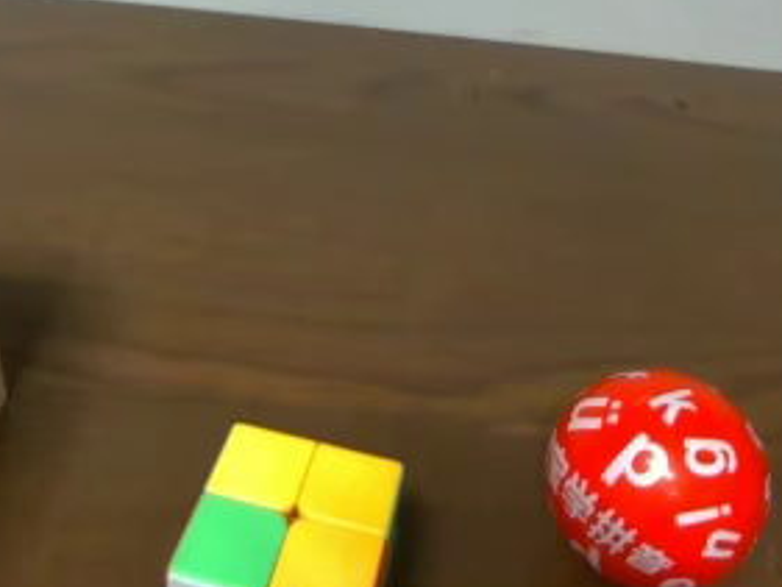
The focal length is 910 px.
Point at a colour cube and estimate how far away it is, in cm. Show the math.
Location: (282, 557)
Edges: (182, 543), (381, 580)
Span in the image = √((381 - 182)² + (580 - 543)²) = 202 px
True span ≈ 4.9 cm
Distance = focal length · true span / span in the image = 910 · 4.9 / 202 = 22.1 cm
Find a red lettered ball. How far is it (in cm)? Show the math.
Location: (660, 482)
Edges: (583, 555), (733, 406)
Span in the image = √((733 - 583)² + (555 - 406)²) = 211 px
True span ≈ 6.0 cm
Distance = focal length · true span / span in the image = 910 · 6.0 / 211 = 25.9 cm
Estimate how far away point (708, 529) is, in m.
0.239
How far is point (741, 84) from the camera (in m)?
0.595
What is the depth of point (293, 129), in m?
0.491
